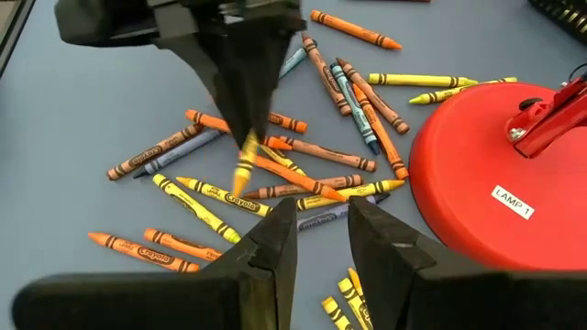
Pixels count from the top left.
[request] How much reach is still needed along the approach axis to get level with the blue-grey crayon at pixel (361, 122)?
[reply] 5.7 inches
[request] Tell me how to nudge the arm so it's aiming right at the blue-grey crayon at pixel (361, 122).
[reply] right 1.7 inches / up 0.1 inches
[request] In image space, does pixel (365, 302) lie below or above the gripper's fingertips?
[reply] below
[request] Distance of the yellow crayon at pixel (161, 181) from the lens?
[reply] 9.2 inches
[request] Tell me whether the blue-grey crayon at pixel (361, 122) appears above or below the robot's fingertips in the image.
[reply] above
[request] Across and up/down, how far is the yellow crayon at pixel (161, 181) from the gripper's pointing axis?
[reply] left 4.5 inches / down 1.5 inches
